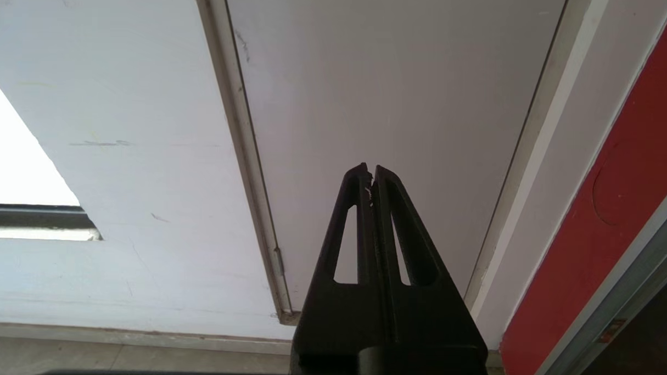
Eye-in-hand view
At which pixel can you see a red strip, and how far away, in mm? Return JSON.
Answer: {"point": [618, 222], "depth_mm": 559}
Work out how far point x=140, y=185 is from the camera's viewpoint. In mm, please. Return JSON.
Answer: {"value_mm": 764}
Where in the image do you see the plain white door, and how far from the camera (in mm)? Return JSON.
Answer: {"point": [392, 100], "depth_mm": 632}
